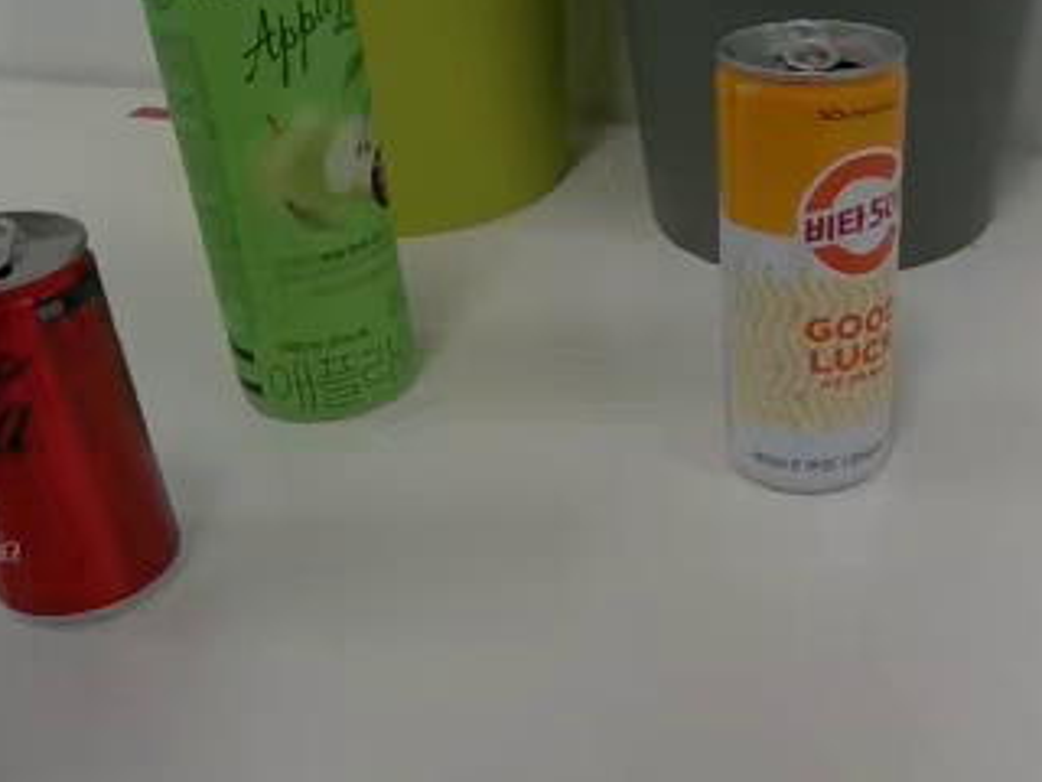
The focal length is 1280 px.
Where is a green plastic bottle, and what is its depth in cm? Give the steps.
Location: (245, 1)
Edges: (172, 103), (362, 61)
Size in pixels = √((362 - 172)² + (103 - 61)²) = 195 px
Actual size ≈ 5.9 cm
Distance from the camera = focal length · actual size / size in pixels = 1280 · 5.9 / 195 = 38.7 cm
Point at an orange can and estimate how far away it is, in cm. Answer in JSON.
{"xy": [809, 138], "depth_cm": 33.8}
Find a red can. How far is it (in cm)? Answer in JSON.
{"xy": [34, 412], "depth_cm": 32.5}
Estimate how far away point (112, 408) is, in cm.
34.2
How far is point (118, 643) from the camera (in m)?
0.353
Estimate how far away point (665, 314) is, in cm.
51.3
